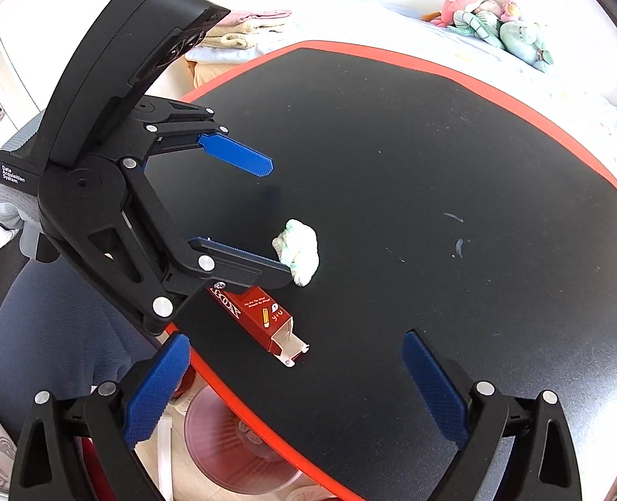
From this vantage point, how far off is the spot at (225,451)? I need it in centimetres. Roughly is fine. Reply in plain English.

Measured from the camera, the spot at (225,451) is 38 cm away.

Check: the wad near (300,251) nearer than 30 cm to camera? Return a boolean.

true

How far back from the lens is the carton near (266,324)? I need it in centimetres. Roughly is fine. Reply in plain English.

The carton near (266,324) sits 13 cm from the camera.

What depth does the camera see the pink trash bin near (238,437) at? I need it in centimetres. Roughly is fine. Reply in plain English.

The z-distance from the camera to the pink trash bin near (238,437) is 45 cm.

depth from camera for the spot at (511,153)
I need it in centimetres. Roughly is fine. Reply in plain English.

The z-distance from the camera to the spot at (511,153) is 21 cm.

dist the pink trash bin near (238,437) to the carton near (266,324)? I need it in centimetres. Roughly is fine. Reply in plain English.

The segment joining the pink trash bin near (238,437) and the carton near (266,324) has a length of 50 cm.

